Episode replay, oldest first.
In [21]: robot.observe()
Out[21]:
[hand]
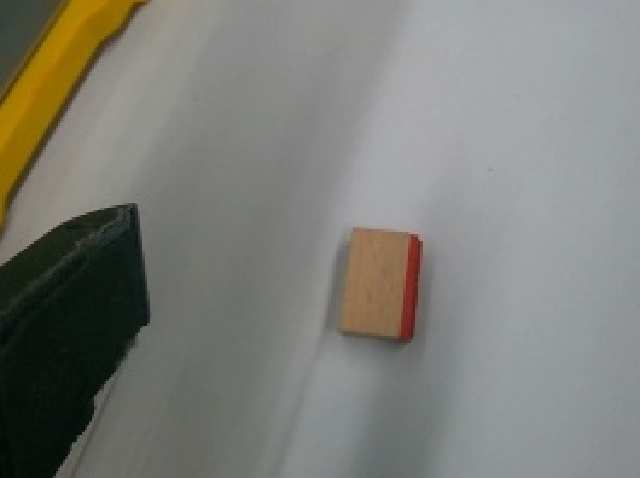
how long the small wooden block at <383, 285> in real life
36 millimetres.
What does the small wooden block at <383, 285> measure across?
25 millimetres.
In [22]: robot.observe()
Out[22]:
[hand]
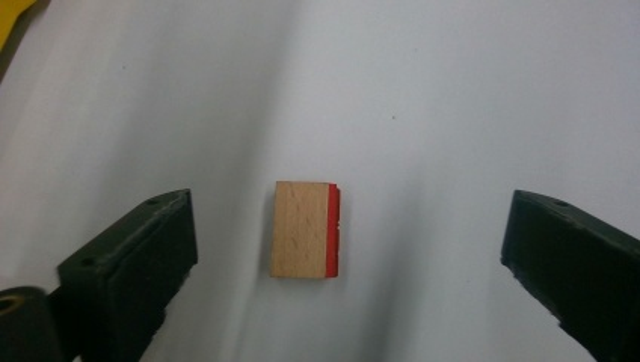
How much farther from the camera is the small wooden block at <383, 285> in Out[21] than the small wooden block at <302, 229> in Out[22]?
54 millimetres.
